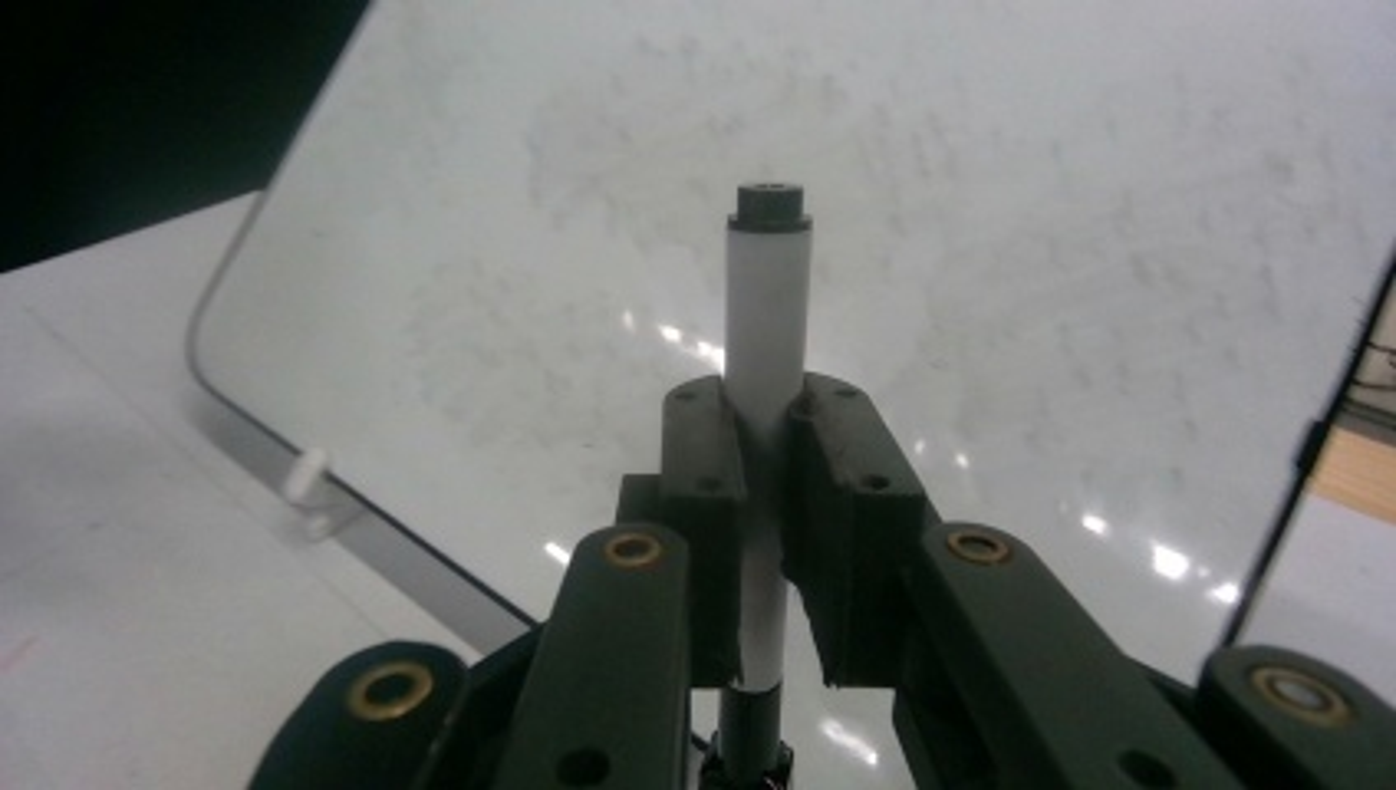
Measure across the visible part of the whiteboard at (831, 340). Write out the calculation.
Actual span: about 40.8 cm
Opposite edges: (205, 340), (1351, 340)
Span in pixels = 1351 - 205 = 1146 px
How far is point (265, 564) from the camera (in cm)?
28.0
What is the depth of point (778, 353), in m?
0.091
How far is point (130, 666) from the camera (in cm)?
24.6
